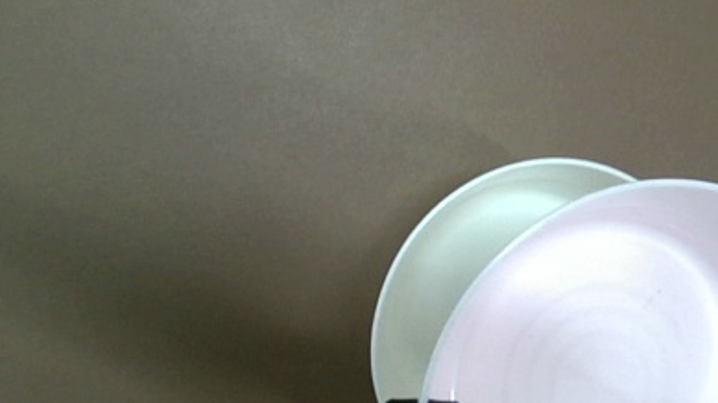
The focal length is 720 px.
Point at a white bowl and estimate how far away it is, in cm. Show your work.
Location: (456, 261)
Opposite edges: (371, 356), (567, 160)
Apparent size = √((567 − 371)² + (356 − 160)²) = 277 px
Real size ≈ 10.1 cm
Distance from the camera = focal length × real size ÷ apparent size = 720 × 10.1 ÷ 277 = 26.3 cm
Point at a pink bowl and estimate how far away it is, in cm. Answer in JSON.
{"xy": [667, 389], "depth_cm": 20.1}
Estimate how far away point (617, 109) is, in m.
0.28
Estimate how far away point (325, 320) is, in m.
0.26
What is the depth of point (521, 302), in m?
0.20
